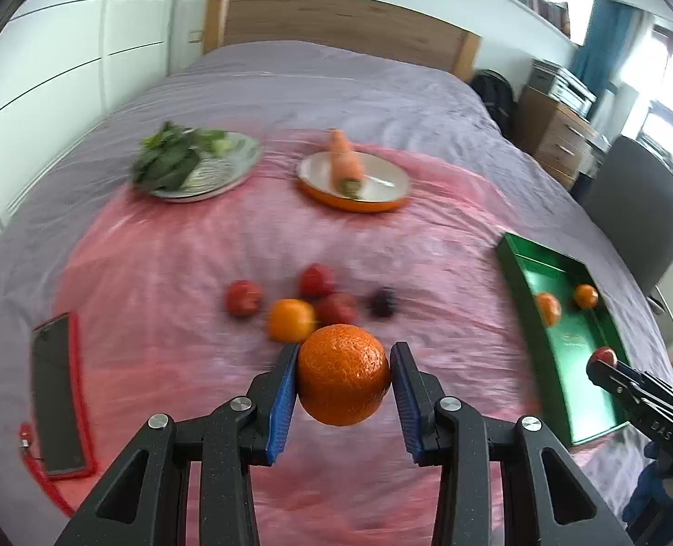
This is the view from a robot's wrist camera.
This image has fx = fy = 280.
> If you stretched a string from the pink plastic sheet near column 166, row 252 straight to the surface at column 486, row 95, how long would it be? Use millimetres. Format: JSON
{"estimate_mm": 1751}
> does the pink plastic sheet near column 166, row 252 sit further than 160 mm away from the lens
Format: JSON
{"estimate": true}
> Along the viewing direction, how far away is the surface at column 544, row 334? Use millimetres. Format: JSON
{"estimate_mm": 240}
